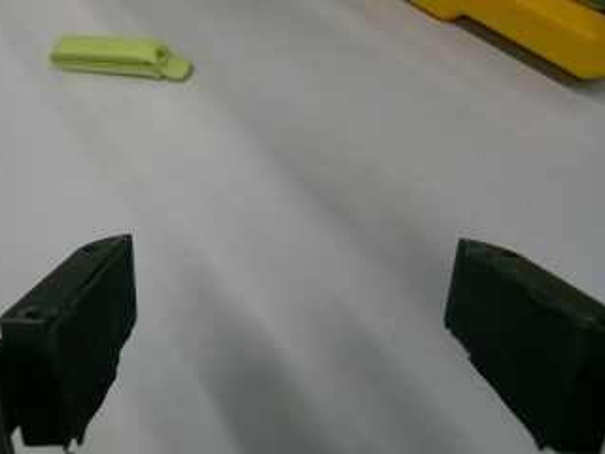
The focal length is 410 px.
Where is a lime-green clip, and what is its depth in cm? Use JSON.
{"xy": [91, 53], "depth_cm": 18.4}
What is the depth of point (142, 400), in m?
0.121
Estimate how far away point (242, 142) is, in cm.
16.7
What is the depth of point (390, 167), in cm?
15.7
